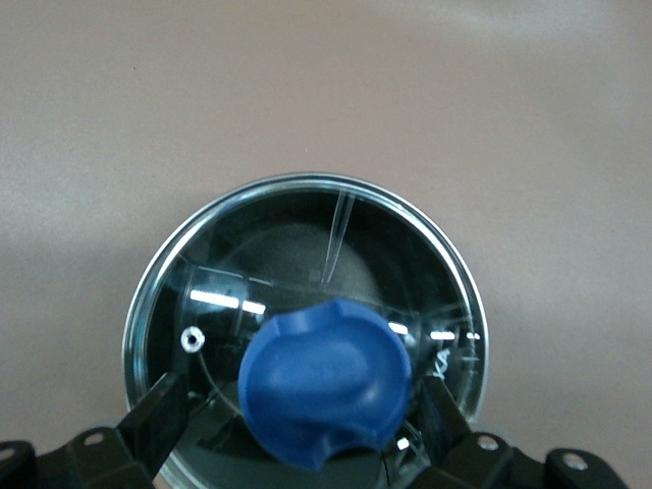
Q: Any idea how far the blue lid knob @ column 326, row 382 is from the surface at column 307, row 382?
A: roughly 0.7 cm
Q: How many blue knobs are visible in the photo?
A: One
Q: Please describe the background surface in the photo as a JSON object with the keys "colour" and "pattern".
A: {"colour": "greyish beige", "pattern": "plain"}
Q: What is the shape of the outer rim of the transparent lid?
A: Circular
